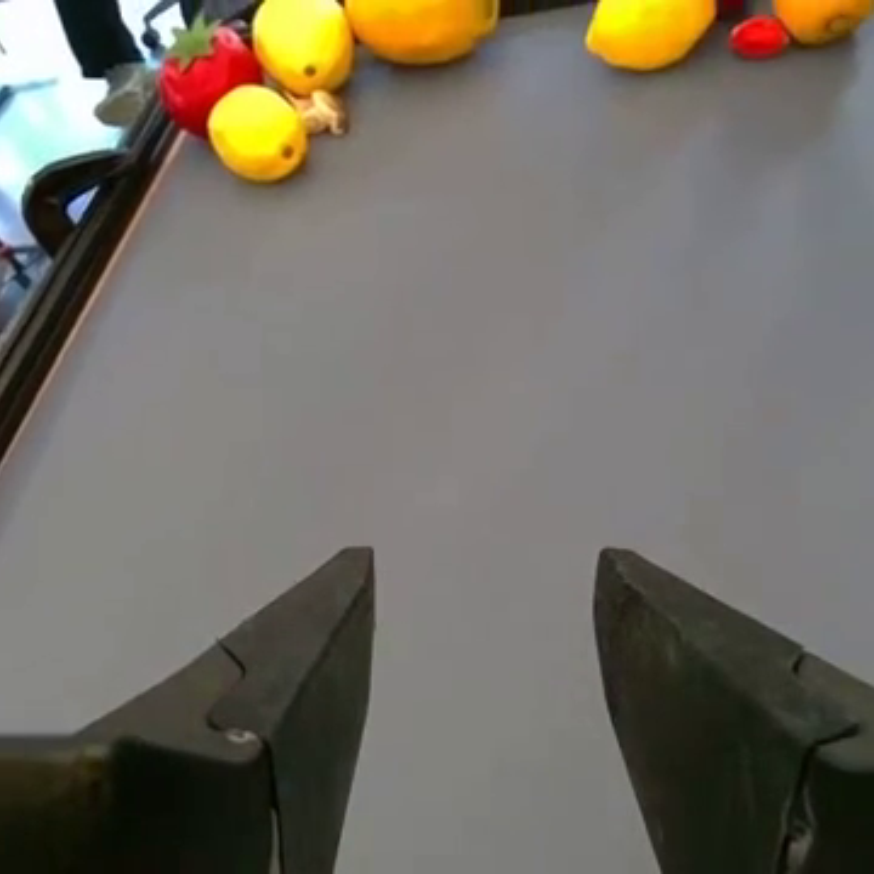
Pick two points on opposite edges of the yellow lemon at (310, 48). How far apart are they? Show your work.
Real size ≈ 6.2 cm
Endpoints: (256, 48), (353, 48)
Size in the image = 353 − 256 = 97 px
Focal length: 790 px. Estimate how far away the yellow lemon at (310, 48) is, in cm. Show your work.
Distance = focal length × real size ÷ size in the image = 790 × 6.2 ÷ 97 = 50.5 cm
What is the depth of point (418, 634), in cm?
29.1
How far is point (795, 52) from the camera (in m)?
0.433
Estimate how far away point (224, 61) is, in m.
0.491
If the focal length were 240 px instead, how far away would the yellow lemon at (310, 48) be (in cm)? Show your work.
Distance = focal length × real size ÷ size in the image = 240 × 6.2 ÷ 97 = 15.3 cm
